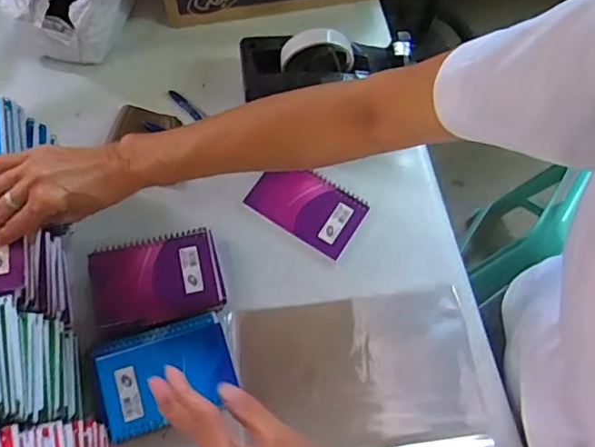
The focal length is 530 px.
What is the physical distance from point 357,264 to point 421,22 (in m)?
1.704

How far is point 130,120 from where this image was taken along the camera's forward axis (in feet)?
2.061

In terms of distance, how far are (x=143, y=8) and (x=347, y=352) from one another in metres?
0.531

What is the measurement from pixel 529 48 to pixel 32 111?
60.5 centimetres

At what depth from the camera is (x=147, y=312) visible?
55.1 centimetres

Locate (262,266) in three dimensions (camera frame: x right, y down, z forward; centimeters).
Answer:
(-4.1, 4.9, 60.1)

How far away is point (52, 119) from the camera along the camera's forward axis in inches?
26.39

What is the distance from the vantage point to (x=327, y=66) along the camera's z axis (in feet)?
1.973

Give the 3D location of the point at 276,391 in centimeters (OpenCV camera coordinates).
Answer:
(-2.2, 17.8, 55.7)

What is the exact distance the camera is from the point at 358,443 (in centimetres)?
54.6

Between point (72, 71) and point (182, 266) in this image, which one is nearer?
point (182, 266)

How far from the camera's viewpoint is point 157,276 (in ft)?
1.844

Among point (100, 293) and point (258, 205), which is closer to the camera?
point (100, 293)

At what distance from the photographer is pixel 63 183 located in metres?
0.424

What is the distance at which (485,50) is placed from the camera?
33.2 cm

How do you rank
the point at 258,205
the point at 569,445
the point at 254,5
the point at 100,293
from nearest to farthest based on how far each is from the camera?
the point at 569,445, the point at 100,293, the point at 258,205, the point at 254,5

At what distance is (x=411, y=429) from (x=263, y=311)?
0.199 m

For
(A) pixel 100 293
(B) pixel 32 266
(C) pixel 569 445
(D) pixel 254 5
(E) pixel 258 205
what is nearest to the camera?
(C) pixel 569 445

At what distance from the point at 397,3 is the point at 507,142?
1.782 meters

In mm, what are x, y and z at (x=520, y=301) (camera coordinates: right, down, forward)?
(238, 83, 573)

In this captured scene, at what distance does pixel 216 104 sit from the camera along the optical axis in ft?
2.234

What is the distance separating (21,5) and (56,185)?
30.2cm

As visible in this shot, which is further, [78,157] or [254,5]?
[254,5]
